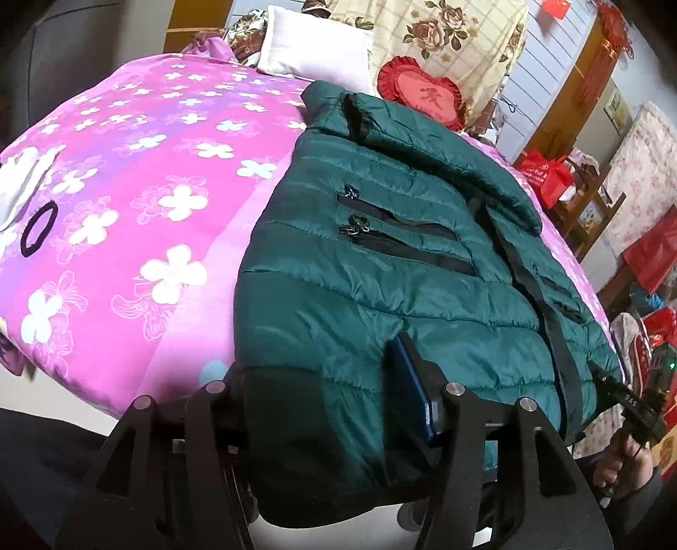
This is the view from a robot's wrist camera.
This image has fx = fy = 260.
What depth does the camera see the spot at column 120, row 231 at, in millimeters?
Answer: 125 mm
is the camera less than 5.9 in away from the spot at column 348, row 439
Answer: Yes
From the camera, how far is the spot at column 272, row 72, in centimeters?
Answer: 55.9 cm
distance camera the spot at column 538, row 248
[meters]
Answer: 0.326 m
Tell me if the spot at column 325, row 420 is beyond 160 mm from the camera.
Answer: No
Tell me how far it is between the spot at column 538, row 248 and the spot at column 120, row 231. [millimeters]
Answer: 508 mm
